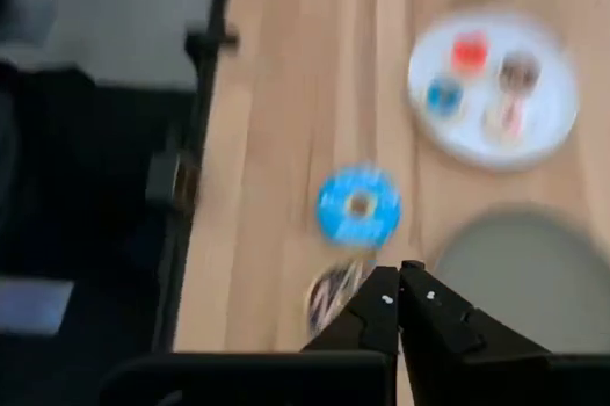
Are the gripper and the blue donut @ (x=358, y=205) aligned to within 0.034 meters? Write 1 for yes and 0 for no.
0
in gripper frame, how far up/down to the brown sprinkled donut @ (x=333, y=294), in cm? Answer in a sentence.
The up/down move of the end effector in its own frame that lines it up with the brown sprinkled donut @ (x=333, y=294) is 13.2 centimeters down.
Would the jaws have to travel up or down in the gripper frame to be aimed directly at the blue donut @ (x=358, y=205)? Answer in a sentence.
In gripper coordinates, pointing straight at the blue donut @ (x=358, y=205) requires the gripper to move down.
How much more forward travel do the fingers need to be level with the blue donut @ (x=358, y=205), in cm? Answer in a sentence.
The blue donut @ (x=358, y=205) lies ahead of the gripper tips, along the gripper axis, by 24.9 centimeters.
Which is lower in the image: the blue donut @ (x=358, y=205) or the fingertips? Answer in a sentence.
In the image, the fingertips appear lower than the blue donut @ (x=358, y=205).
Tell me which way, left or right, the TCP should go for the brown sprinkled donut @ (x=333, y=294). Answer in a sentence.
The brown sprinkled donut @ (x=333, y=294) is positioned to the gripper's left.
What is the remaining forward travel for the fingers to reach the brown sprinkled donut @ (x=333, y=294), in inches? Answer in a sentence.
In the pointing direction, the distance still to close between the jaws and the brown sprinkled donut @ (x=333, y=294) is 7.6 inches.
